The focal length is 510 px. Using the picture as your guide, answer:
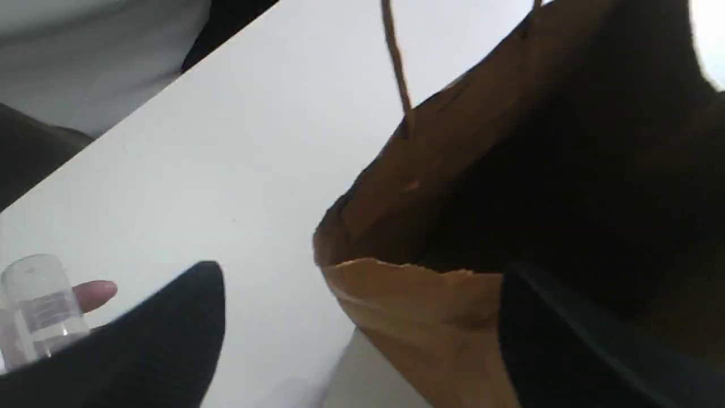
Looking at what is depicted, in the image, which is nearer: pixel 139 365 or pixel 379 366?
pixel 139 365

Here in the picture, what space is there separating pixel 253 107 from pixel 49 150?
1.156 feet

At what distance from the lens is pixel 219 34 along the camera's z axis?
1190 millimetres

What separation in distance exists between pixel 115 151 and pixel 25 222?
10.4 cm

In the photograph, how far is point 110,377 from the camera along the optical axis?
0.069 metres

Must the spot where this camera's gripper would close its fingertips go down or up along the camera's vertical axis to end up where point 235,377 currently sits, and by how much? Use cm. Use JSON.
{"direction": "down", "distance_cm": 13.3}

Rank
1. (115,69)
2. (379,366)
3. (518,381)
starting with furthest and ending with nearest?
1. (115,69)
2. (379,366)
3. (518,381)

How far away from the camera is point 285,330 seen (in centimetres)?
42.2

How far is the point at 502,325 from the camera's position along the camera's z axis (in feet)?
0.394

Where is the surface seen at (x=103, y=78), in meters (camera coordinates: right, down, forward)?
(-0.555, -0.210, 1.127)

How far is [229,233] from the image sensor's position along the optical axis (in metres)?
0.459

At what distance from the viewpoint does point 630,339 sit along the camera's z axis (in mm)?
83

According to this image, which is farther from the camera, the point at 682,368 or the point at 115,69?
the point at 115,69

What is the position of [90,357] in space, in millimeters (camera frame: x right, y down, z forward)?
(-38, 27, 74)

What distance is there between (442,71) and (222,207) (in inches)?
9.67

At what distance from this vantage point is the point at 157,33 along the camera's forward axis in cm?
113.3

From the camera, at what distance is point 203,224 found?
466 millimetres

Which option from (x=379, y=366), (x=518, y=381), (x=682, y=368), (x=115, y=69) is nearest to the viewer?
(x=682, y=368)

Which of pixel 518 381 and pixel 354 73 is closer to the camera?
pixel 518 381

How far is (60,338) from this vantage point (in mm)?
254

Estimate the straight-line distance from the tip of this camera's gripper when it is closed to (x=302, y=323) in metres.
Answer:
0.318

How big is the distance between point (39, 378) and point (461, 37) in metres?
0.494

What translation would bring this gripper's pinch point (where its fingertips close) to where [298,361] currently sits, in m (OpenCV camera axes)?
(-0.049, 0.121, 0.290)

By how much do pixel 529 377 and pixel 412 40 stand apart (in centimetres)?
44.8

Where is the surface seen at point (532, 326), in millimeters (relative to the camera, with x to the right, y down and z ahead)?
(35, 31, 103)

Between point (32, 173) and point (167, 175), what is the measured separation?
10.70 inches

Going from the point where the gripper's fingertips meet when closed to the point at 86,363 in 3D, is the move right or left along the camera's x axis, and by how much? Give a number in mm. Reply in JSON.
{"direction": "left", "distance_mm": 40}
